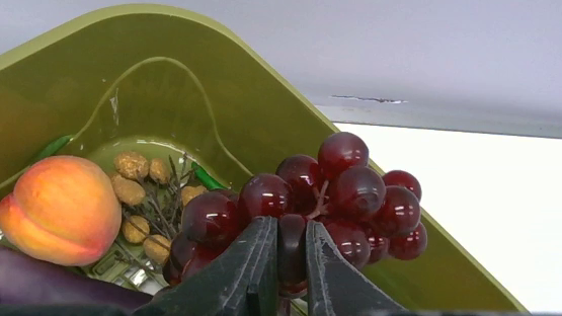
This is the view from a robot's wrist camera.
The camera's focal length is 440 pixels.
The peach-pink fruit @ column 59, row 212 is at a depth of 27.7 cm.
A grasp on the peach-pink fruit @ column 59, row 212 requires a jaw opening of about 7.0 cm.
